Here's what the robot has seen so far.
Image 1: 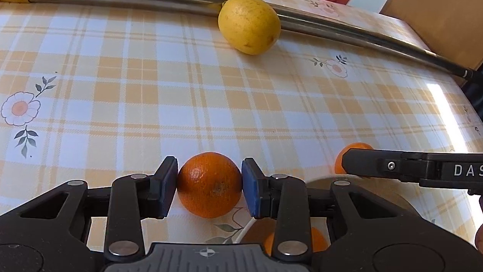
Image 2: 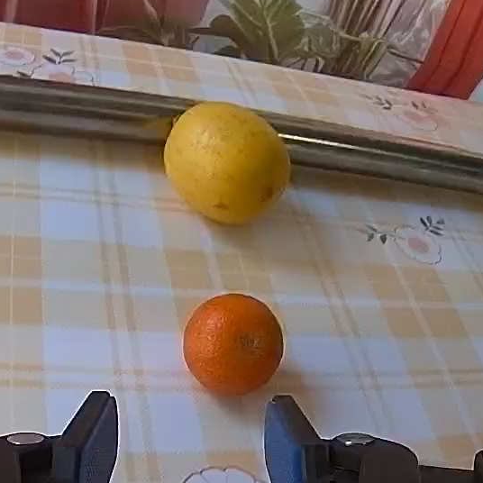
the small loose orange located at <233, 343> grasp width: 38mm.
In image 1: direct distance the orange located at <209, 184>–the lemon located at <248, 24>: 160mm.
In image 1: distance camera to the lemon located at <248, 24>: 246mm.
